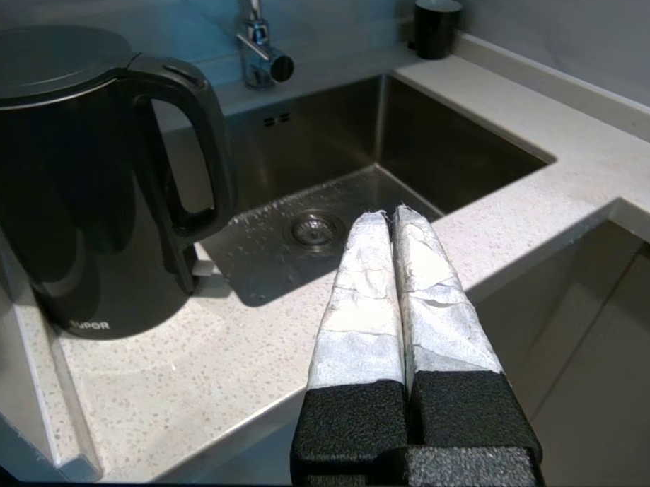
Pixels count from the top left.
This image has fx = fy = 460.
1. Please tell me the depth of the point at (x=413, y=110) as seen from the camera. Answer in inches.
The camera is 30.6 inches from the point at (x=413, y=110).
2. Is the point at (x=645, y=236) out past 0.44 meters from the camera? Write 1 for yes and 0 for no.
1
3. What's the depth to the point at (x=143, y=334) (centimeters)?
Estimated at 42.9 centimeters.
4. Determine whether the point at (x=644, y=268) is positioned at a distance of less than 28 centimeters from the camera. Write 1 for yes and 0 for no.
0
